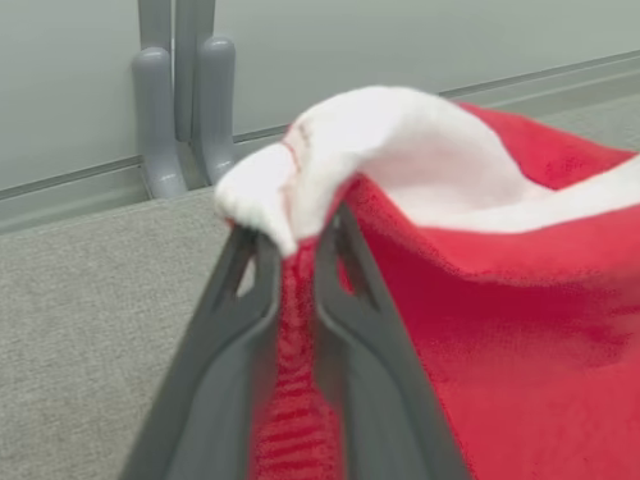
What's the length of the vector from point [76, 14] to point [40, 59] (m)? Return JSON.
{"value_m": 0.06}
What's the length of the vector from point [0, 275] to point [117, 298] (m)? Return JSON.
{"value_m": 0.06}
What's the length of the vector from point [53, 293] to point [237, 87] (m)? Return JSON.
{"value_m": 0.46}
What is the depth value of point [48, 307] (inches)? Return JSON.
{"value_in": 12}
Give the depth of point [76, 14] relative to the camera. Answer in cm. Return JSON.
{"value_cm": 54}
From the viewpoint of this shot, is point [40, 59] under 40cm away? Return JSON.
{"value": false}
